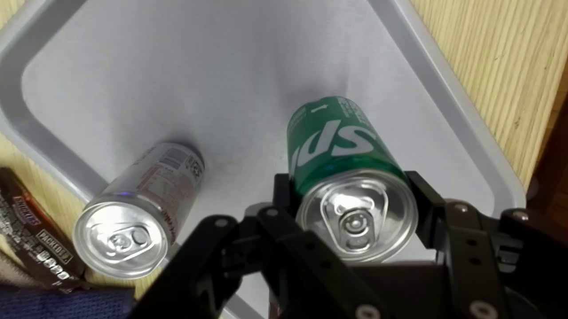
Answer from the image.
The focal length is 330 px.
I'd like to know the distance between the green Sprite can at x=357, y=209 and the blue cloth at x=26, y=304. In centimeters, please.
32.2

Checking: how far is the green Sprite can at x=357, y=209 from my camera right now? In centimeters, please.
14.0

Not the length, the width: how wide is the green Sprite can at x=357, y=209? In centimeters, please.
5.2

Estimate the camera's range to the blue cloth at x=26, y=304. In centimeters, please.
29.1

